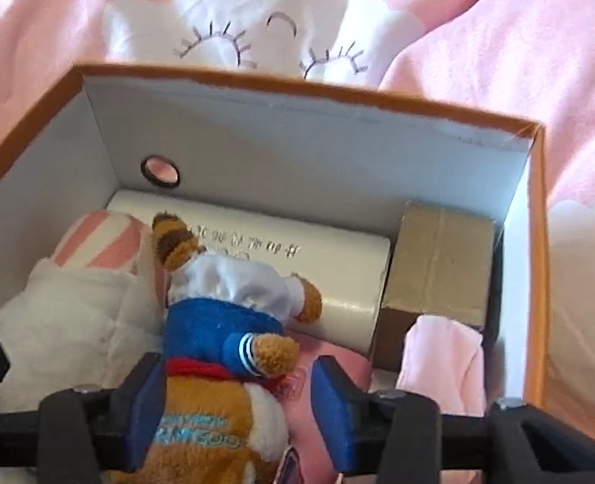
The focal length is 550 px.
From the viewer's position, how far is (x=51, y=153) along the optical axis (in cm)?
23.5

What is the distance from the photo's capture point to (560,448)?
7.6 centimetres

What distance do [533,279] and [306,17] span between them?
0.286 meters

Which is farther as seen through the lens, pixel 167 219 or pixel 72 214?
pixel 72 214

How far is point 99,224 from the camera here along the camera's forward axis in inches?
8.83

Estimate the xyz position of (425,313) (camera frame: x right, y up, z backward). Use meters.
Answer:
(0.051, -0.028, -0.212)

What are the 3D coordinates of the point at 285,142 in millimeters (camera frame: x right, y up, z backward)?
(-5, 44, -243)

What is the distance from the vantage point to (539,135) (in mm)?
196

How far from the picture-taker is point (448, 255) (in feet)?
0.746

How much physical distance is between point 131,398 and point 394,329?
144 millimetres

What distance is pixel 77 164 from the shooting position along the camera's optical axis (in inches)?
10.16

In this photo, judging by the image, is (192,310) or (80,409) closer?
(80,409)

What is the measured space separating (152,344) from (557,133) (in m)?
0.225

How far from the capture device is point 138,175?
0.951 ft

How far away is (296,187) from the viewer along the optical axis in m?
0.262

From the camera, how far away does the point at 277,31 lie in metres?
0.374

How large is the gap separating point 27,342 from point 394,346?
150 mm

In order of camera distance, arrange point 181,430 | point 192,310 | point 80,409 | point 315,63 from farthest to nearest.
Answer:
point 315,63
point 192,310
point 181,430
point 80,409

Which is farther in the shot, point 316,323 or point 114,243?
point 316,323

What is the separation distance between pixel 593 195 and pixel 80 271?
0.235m

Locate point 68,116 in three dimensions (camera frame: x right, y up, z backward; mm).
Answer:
(-108, 60, -242)

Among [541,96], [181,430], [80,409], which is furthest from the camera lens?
[541,96]

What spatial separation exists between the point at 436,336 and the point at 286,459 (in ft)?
0.218
